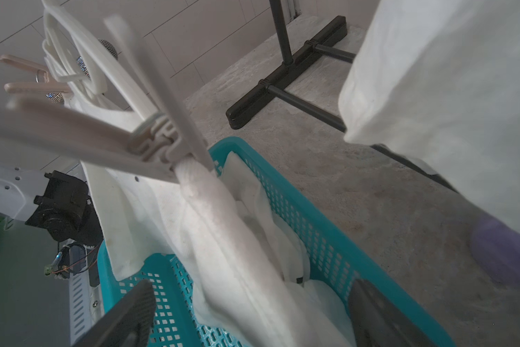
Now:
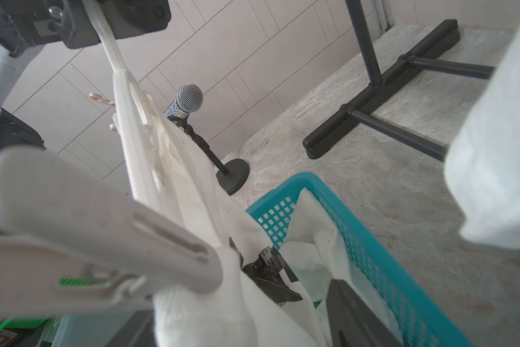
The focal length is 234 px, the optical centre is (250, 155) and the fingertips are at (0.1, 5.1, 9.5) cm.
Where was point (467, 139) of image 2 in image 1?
[351, 77]
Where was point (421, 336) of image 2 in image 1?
[329, 258]
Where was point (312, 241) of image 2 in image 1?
[239, 199]
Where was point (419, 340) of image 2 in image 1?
[327, 262]
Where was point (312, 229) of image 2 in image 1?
[238, 188]
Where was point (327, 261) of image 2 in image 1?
[254, 212]
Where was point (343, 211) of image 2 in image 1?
[265, 166]
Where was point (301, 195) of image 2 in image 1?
[228, 158]
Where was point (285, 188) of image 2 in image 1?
[214, 151]
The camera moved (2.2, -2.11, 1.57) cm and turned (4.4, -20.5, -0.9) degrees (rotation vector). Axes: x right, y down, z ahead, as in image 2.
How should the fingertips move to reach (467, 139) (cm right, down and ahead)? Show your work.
Same point in image 1: (351, 77)
Lens distortion: small, but non-square pixels can throw off triangulation
Depth by eye ≈ 7.8 cm
Right of the camera = (x - centre x) · depth / focal length = (467 - 250) · 7.8 / 234 = 7.2 cm
Down from the camera = (y - centre y) · depth / focal length = (139 - 155) · 7.8 / 234 = -0.5 cm
From the fingertips = (right, down, depth) - fingertips = (7.2, -0.5, 7.8) - (0.1, 5.1, 9.5) = (7.1, -5.6, -1.7) cm
Between the fingers? no
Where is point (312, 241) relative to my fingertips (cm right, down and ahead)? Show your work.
Same point in image 1: (239, 199)
Lens distortion: small, but non-square pixels can throw off triangulation
Depth by eye ≈ 32.6 cm
Right of the camera ≈ 8.6 cm
Down from the camera ≈ 11.1 cm
From the fingertips = (right, down, depth) - fingertips = (8.6, 11.1, 32.6) - (0.1, 5.1, 9.5) = (8.5, 6.0, 23.1) cm
Between the fingers? no
